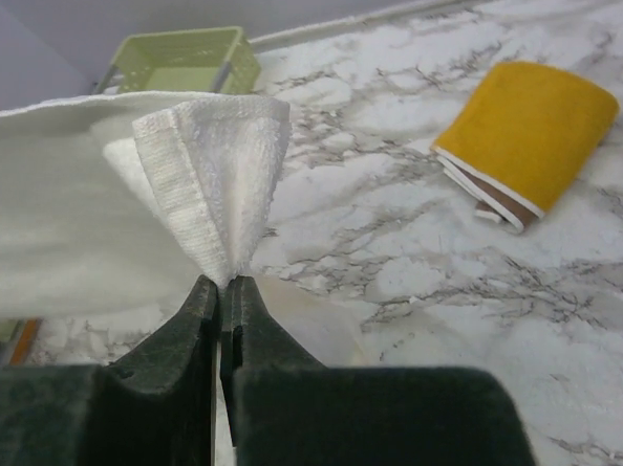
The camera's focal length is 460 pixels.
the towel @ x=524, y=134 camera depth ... 0.43 metres.
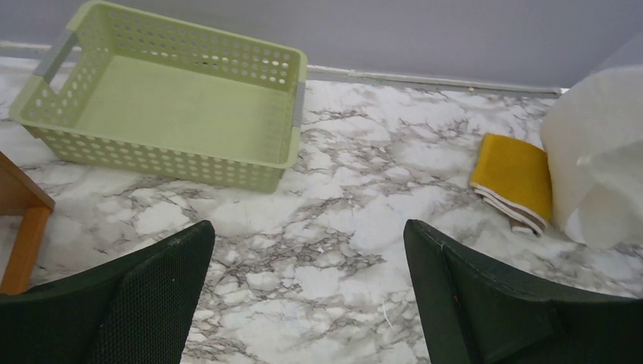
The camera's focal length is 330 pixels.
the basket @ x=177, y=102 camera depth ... 0.48 metres.
